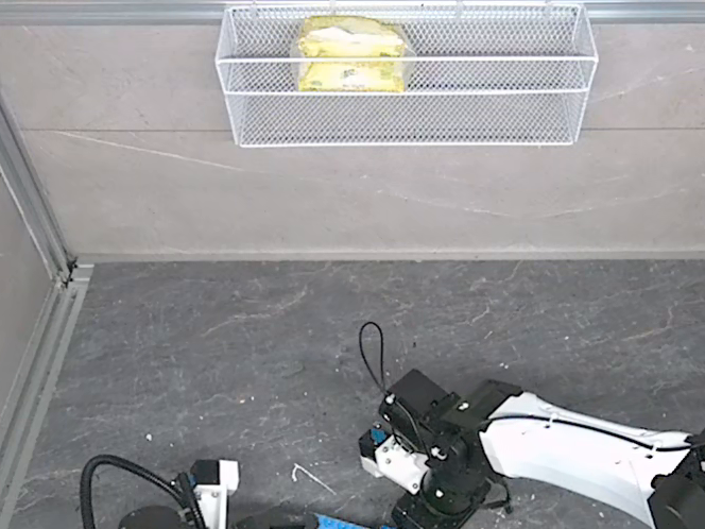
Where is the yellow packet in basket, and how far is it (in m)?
(321, 36), 0.880 m
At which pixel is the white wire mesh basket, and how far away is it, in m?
(288, 75), 0.907 m
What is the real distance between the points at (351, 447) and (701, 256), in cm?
65.6
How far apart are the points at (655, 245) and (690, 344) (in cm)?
20.2
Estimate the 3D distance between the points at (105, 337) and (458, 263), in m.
0.548
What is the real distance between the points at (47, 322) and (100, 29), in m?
0.483
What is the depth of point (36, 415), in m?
1.072
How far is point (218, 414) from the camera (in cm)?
105.5
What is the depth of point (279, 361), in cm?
111.1
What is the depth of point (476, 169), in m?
1.137
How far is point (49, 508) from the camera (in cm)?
97.1
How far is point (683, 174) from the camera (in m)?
1.145
